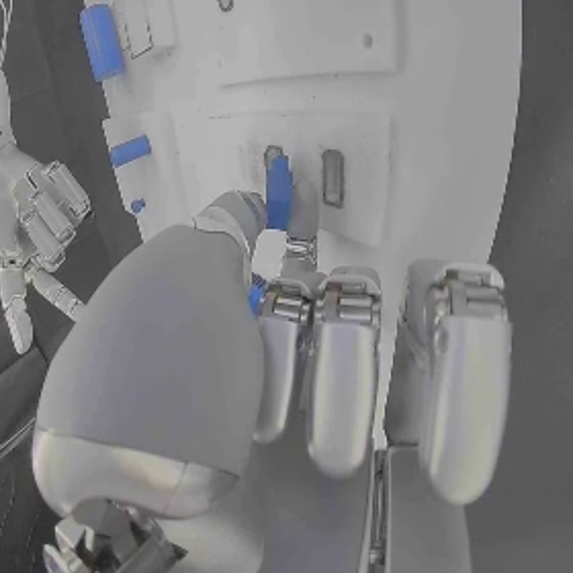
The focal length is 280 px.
* **larger camera distance the point at (262, 146) or the point at (131, 183):** The point at (131, 183)
* **viewer distance to the point at (82, 5):** 207 mm
* **the point at (428, 129) range from camera:** 103 mm
* **the point at (219, 86) camera depth:** 155 mm
* **the point at (353, 80) distance from lens:** 111 mm
* **3D distance between the point at (428, 129) and the point at (353, 80):** 38 mm
